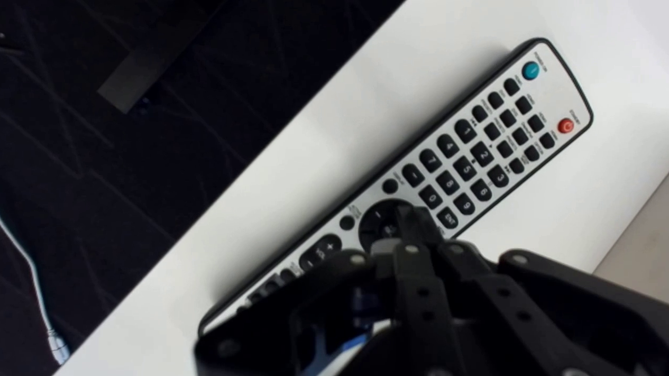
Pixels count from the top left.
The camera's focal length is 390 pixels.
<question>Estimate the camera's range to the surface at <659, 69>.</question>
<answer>Its depth is about 0.196 m.</answer>
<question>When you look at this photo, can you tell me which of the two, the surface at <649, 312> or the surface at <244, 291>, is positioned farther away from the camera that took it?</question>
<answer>My answer is the surface at <244, 291>.</answer>
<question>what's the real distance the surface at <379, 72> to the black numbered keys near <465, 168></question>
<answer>About 0.059 m apart.</answer>
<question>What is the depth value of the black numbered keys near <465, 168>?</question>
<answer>Approximately 0.173 m.</answer>
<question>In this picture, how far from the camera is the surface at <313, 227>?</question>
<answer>0.175 m, roughly.</answer>
